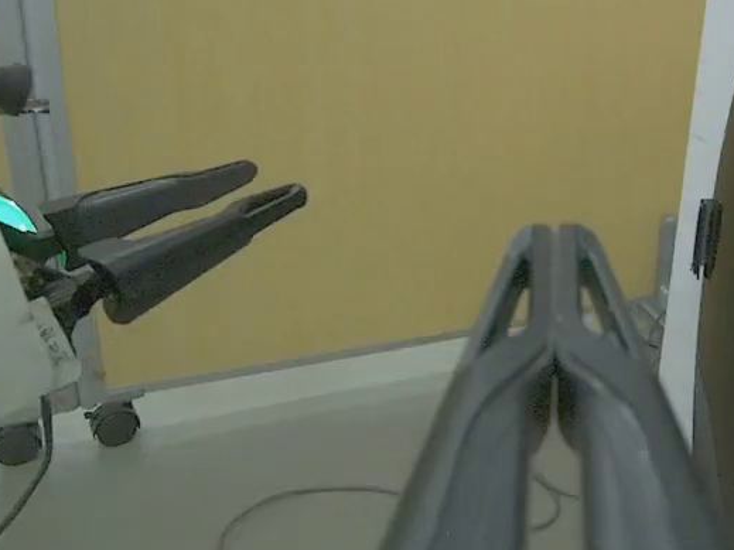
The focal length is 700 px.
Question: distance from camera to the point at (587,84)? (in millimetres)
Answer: The depth is 1122 mm.

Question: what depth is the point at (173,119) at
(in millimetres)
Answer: Approximately 1032 mm.

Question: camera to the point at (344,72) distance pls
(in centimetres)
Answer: It's 103.7 cm away.

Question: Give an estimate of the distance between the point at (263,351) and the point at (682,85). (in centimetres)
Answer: I get 86.3 cm.

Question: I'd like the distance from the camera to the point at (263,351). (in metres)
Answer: About 1.181 m from the camera.

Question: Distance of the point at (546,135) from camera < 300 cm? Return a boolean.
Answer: true

